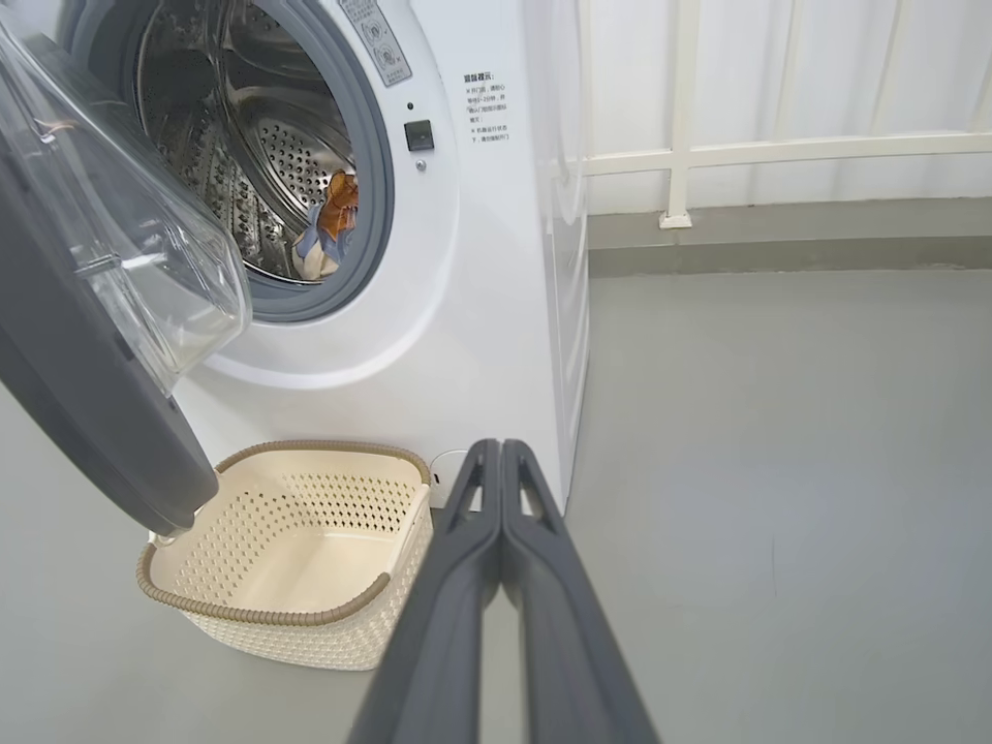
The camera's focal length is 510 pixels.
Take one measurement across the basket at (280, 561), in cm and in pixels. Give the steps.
Real span ≈ 22.4 cm
Opposite edges: (242, 650), (332, 443)
Span in pixels = sqrt((332 - 242)^2 + (650 - 443)^2) = 226 px
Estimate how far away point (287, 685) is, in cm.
50.1
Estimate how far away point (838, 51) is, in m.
0.95
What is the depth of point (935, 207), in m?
1.10
